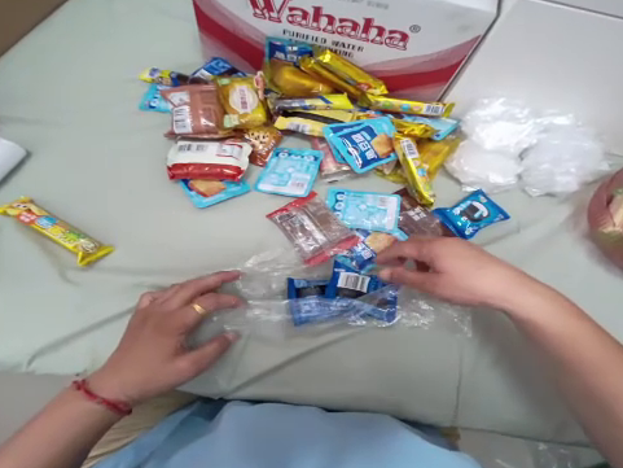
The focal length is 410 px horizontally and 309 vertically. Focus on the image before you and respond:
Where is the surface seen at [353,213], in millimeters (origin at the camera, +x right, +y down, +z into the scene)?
(50, -32, 478)

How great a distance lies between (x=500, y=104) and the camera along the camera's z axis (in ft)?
1.582

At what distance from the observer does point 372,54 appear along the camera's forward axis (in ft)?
1.595

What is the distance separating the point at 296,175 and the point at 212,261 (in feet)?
0.541

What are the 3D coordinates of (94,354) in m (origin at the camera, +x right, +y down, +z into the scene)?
(-0.208, 0.153, 0.409)

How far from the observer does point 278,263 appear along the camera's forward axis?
1.393 ft

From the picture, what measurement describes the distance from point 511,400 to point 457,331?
0.102m

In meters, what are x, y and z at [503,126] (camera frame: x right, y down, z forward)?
(0.233, -0.173, 0.480)

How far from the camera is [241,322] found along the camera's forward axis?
39.7 cm

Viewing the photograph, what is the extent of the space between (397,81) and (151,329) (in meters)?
0.479

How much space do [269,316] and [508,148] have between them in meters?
0.388

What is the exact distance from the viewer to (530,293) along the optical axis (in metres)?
0.316

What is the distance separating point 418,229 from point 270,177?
7.71 inches

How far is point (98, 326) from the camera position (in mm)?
414

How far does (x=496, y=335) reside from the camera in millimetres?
430

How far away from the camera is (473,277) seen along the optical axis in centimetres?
33.1

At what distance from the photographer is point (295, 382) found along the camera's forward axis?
1.353ft

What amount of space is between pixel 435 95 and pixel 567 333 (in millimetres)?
425
